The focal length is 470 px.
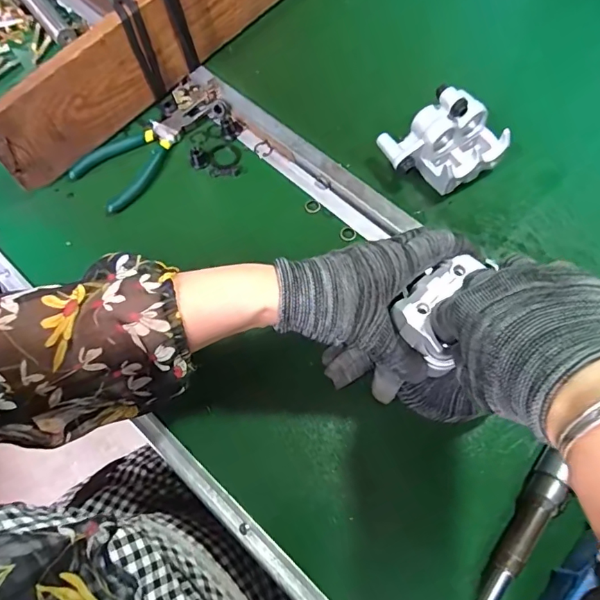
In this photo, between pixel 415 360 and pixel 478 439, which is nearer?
pixel 415 360

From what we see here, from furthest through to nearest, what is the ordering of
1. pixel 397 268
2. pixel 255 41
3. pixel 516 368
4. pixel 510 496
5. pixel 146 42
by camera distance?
pixel 255 41
pixel 146 42
pixel 510 496
pixel 397 268
pixel 516 368

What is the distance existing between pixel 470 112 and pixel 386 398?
0.272m

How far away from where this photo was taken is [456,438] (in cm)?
37.7

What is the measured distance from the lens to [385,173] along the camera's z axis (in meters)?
0.483

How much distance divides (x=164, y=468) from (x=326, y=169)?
346mm

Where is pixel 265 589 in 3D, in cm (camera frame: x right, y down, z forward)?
(-3.0, 25.3, 39.6)

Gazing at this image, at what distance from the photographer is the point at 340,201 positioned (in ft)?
1.544

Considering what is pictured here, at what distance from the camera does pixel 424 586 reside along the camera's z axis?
0.331 metres

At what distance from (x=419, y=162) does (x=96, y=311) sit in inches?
12.55

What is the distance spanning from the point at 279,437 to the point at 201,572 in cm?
12.0

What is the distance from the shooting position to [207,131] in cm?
51.5

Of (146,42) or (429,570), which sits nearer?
(429,570)

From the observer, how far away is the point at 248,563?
39.1cm

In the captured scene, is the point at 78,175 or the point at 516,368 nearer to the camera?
the point at 516,368

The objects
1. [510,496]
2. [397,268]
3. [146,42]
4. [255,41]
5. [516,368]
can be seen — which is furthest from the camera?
[255,41]

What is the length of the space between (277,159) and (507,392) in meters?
0.355

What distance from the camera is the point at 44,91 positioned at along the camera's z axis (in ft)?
1.384

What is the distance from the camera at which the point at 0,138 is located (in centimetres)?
41.8

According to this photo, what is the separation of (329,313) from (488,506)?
20.2 centimetres

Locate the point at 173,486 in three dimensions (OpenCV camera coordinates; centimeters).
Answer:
(-12.4, 18.3, 45.0)

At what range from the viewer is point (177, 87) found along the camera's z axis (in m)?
0.528

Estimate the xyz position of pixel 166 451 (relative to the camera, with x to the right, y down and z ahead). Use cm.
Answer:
(-10.8, 12.3, 37.5)
